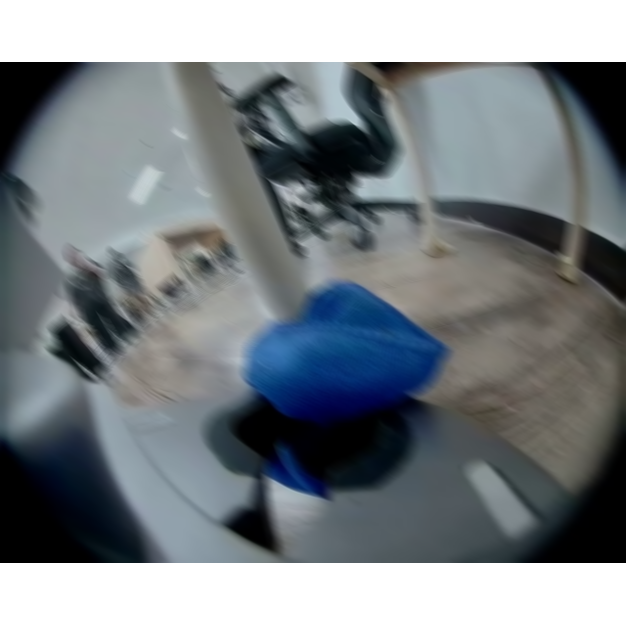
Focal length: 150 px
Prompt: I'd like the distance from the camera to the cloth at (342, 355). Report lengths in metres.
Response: about 0.063m

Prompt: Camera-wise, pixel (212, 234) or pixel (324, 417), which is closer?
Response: pixel (324, 417)

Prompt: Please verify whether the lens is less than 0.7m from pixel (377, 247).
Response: yes

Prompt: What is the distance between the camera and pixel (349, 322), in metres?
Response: about 0.070m

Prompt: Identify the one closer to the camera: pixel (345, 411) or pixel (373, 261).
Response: pixel (345, 411)

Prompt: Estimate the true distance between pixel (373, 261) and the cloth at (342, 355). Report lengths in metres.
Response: about 0.344m

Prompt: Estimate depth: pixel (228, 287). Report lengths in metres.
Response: about 0.756m

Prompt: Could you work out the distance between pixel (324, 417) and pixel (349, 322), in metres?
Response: about 0.049m

